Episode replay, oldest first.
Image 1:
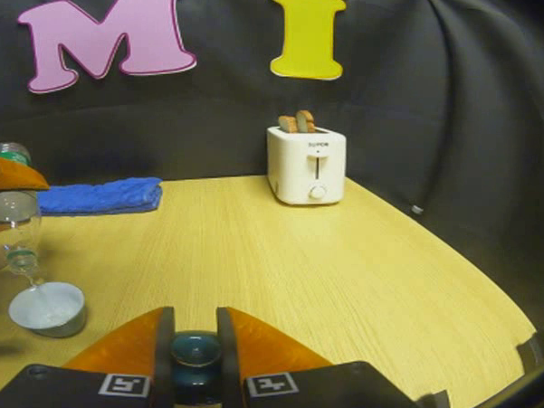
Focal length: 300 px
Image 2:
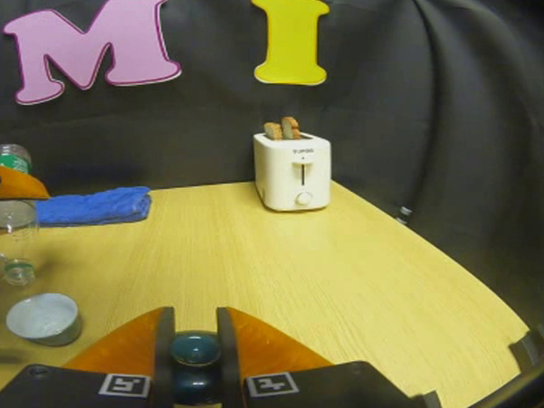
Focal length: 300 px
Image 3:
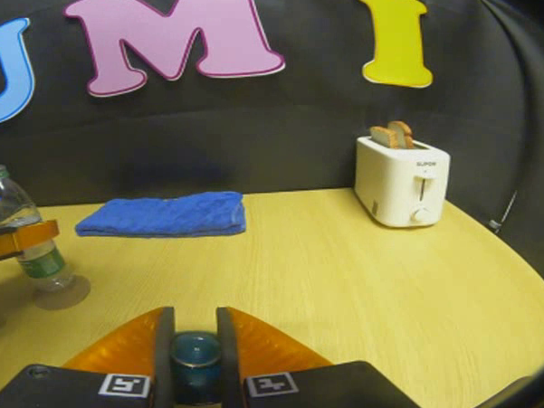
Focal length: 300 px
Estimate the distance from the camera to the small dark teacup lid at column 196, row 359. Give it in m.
About 0.097 m.

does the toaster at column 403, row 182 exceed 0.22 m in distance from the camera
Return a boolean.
True

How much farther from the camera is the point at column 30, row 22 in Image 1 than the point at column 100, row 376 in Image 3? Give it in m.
0.297 m.

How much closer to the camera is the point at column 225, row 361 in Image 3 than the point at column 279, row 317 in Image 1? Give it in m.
0.210 m.

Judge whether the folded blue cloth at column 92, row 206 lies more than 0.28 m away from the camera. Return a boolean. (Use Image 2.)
True

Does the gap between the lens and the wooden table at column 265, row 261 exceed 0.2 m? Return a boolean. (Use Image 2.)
True

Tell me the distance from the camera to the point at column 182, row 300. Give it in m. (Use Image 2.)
About 0.337 m.

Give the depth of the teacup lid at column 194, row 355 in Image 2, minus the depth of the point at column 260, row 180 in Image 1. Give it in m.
-0.664 m.

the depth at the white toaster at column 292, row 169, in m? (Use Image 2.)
About 0.545 m.

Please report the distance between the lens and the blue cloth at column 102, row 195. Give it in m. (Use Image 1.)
About 0.599 m.

